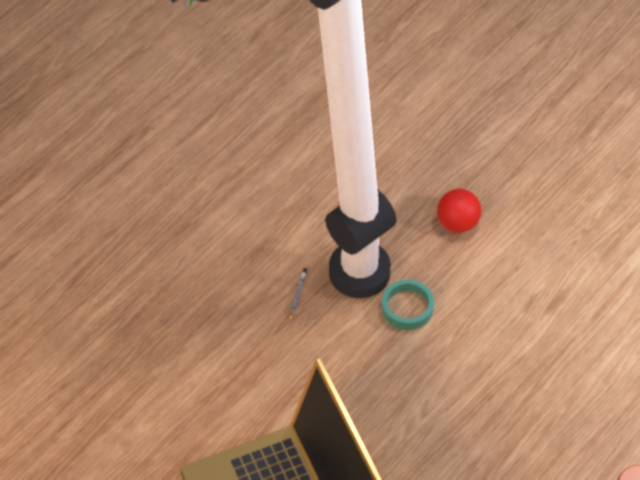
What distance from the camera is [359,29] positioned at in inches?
107.46

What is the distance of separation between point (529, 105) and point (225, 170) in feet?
2.020

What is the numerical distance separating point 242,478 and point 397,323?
411 millimetres

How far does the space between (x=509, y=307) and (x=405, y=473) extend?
392 mm

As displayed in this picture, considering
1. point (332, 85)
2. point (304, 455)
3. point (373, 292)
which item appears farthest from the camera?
point (373, 292)

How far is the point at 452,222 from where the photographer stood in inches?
127.17

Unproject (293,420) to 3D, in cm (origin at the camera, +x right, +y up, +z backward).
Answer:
(-4.5, -31.0, -300.9)

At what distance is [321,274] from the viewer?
3.225 meters

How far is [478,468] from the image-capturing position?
298.7 cm

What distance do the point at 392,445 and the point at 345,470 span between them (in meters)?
0.183

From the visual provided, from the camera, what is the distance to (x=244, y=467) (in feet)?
9.768

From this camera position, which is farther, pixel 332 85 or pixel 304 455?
pixel 304 455

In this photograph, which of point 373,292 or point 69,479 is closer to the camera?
point 69,479

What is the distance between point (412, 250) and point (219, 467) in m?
0.573

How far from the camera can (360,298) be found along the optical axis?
3.188m

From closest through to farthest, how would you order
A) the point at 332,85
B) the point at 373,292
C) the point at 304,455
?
1. the point at 332,85
2. the point at 304,455
3. the point at 373,292

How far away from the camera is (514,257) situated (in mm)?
3245

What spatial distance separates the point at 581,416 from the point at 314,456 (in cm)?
47.6

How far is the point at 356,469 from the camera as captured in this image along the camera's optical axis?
9.238ft

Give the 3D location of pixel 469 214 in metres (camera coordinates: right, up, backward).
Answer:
(0.275, 0.047, -3.224)

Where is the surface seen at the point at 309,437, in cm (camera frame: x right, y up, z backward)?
(-1.8, -33.3, -295.9)

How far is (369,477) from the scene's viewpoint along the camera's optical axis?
2.778m
